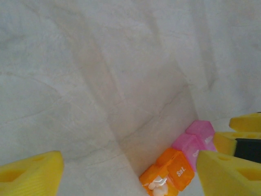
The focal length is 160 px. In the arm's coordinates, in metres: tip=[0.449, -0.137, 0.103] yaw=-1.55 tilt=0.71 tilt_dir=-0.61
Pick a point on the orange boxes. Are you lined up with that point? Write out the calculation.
Orange boxes: at (176, 168)
Where the gripper would land if lowered straight down: (94, 140)
Gap right in the picture ~ 0.085 m
Gap up in the picture ~ -0.035 m
Picture right, in the arm's axes = (cos(yaw), sin(yaw)) = (cos(-1.55), sin(-1.55)) = (0.021, -1.000)
Picture up, in the arm's axes = (-sin(yaw), cos(yaw)) = (1.000, 0.021)
Move = gap right * picture right + gap up * picture up = 0.085 * (0.021, -1.000) + (-0.035) * (1.000, 0.021) = (-0.033, -0.086) m
Goal = tip + move = (0.449, -0.137) + (-0.033, -0.086) = (0.416, -0.223) m
Distance to move = sqrt((-0.033)**2 + (-0.086)**2) = 0.092 m
Lined up (within 0.02 m)? 0.092 >= 0.02, so no
